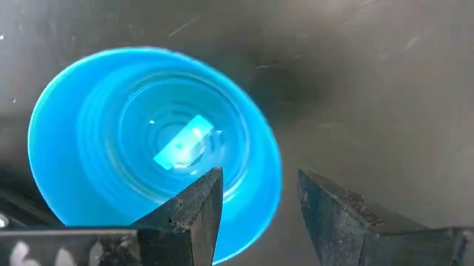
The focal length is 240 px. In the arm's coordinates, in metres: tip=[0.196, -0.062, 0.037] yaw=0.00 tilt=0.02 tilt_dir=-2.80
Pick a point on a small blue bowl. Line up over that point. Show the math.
Small blue bowl: at (144, 118)
Spot straight below the gripper: (256, 139)
Offset right in the picture ≈ -0.069 m
Offset up in the picture ≈ 0.015 m
Picture right, in the arm's axes = (cos(yaw), sin(yaw)) = (cos(0.00), sin(0.00)) = (1.000, 0.000)
Picture up, in the arm's axes = (-sin(yaw), cos(yaw)) = (0.000, 1.000)
Move = offset right × picture right + offset up × picture up = -0.069 × (1.000, 0.000) + 0.015 × (0.000, 1.000) = (-0.069, 0.015) m
Goal = tip + move = (0.196, -0.062) + (-0.069, 0.015) = (0.127, -0.047) m
Distance to move = √((-0.069)² + 0.015²) = 0.071 m
Already lined up (within 0.02 m)? 0.071 ≥ 0.02, so no
